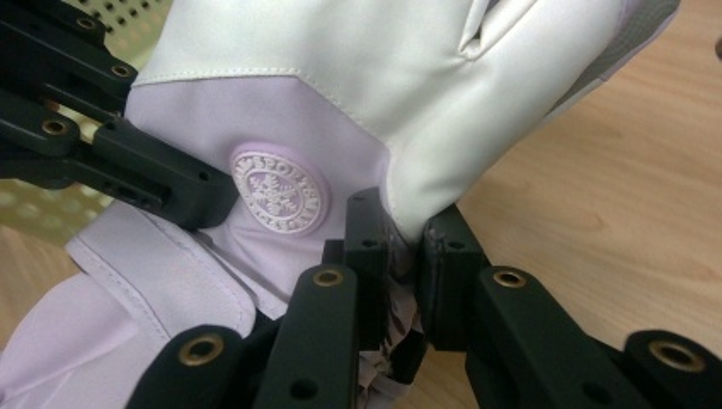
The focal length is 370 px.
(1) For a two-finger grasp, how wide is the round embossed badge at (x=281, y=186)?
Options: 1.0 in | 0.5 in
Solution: 1.0 in
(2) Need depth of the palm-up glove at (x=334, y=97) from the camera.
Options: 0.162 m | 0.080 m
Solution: 0.080 m
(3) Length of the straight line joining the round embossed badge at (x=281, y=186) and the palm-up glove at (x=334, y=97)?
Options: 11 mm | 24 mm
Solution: 24 mm
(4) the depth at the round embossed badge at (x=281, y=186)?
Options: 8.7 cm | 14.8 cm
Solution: 8.7 cm
